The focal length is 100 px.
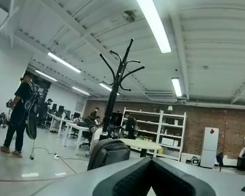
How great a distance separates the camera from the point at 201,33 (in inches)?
52.52

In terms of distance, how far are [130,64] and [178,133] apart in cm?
310.8

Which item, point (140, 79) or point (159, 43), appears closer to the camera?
point (159, 43)

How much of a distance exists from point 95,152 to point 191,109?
14.598ft

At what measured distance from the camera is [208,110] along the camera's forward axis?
3.30 metres

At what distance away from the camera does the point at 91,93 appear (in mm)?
5748

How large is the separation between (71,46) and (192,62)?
3.32 metres

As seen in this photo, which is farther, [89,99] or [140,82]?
[89,99]

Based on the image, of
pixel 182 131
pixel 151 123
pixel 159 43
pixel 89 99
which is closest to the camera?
pixel 159 43

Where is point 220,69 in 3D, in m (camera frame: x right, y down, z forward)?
(2.401, -0.812, 1.809)

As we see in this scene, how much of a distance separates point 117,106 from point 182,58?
4293 millimetres

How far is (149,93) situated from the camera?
14.796 feet

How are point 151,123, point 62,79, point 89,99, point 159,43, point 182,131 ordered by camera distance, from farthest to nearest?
point 89,99 > point 62,79 > point 151,123 > point 182,131 > point 159,43

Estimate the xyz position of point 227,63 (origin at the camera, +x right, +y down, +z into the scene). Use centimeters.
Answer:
(233.5, -90.1, 154.4)

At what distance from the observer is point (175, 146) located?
322.1cm

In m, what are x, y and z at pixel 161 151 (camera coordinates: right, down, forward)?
(1.469, 2.105, 3.448)

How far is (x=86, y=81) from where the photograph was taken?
526.0 centimetres

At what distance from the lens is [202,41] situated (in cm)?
147.2

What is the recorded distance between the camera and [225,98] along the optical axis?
282.4 centimetres

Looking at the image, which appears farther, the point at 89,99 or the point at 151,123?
the point at 89,99

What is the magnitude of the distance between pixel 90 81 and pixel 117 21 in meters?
3.70

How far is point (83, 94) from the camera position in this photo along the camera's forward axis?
19.631ft

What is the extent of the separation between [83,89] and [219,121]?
21.877 ft
